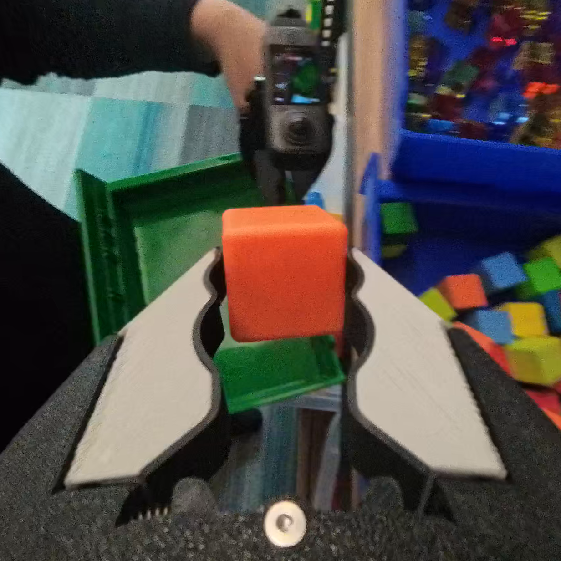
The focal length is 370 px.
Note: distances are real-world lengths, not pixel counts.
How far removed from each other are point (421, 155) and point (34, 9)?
36.1 cm

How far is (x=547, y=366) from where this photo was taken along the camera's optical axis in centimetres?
24.3

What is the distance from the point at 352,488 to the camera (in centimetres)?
27.6

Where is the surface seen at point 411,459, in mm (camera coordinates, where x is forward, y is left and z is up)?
(63, -23, -31)

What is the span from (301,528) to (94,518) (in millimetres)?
32

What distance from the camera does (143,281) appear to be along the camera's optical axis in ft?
1.492

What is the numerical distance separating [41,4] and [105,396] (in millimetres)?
410

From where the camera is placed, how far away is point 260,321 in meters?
0.130

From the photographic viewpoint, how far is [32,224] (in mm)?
350

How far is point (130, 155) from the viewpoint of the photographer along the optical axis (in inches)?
66.99

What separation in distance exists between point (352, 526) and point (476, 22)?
50.2cm

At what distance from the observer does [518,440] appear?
0.217 feet

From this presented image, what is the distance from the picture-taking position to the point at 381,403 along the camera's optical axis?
7.3 centimetres

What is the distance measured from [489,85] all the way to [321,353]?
307mm

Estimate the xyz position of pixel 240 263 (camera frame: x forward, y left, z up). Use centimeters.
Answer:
(12.3, 1.3, 0.5)

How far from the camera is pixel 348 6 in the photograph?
444mm

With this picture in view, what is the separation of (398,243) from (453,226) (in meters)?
0.059

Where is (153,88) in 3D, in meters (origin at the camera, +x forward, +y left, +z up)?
(1.804, 0.612, 0.918)
